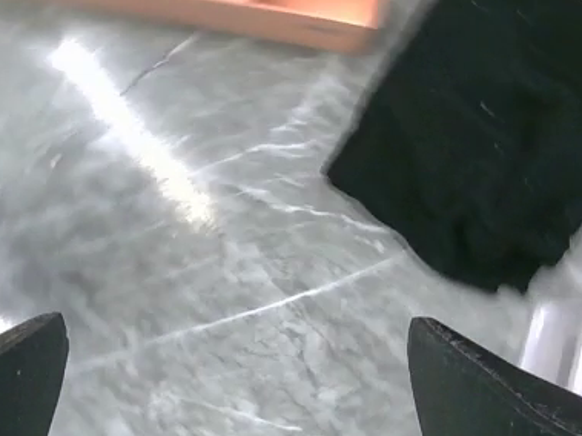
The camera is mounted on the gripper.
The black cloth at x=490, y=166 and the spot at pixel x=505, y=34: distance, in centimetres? Around 10.2 cm
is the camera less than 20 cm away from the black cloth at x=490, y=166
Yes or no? No
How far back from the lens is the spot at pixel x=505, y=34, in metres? Around 0.436 m
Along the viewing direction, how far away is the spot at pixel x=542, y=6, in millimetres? Around 450 mm
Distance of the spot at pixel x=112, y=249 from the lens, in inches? Around 15.8 in
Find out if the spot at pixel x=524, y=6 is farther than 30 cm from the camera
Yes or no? Yes
